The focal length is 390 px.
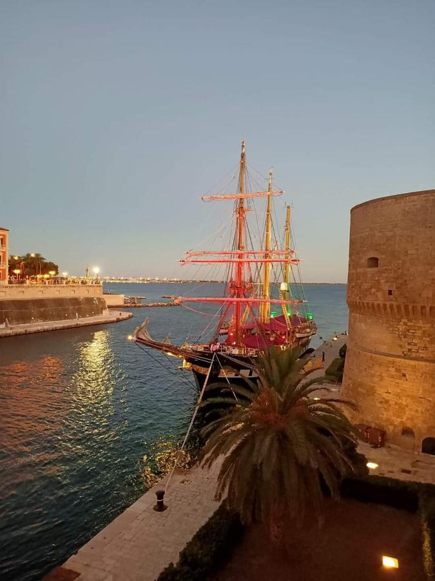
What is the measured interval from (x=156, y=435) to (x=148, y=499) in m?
7.52

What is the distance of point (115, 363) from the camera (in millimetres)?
34938

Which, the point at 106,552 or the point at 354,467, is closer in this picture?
the point at 106,552

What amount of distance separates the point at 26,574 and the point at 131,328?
160 ft

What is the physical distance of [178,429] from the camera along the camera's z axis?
19.8 m

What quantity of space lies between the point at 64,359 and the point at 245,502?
2973cm

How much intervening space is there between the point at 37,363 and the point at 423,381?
29.1 metres

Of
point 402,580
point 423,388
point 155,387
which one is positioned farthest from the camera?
point 155,387

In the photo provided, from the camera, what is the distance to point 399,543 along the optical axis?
9359 mm

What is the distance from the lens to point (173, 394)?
26.2 metres

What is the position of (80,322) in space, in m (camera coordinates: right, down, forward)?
(-19.91, 4.63, 55.94)

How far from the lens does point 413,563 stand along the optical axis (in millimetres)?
8672

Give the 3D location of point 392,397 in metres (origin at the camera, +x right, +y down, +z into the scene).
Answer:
(6.57, 4.04, 14.51)

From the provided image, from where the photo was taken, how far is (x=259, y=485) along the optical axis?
8438 mm

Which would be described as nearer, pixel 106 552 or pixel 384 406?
pixel 106 552

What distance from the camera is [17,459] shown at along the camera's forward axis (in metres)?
15.8

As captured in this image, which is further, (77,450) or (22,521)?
(77,450)

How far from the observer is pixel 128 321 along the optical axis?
66.5 metres

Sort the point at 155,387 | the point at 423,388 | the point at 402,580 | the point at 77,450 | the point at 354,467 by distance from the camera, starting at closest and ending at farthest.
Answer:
the point at 402,580 < the point at 354,467 < the point at 423,388 < the point at 77,450 < the point at 155,387

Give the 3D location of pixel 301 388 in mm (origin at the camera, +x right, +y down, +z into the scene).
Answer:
(2119, 2467, 9680)

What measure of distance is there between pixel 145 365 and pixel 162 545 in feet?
85.1

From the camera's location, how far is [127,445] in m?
17.5

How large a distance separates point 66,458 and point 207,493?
7.53 m
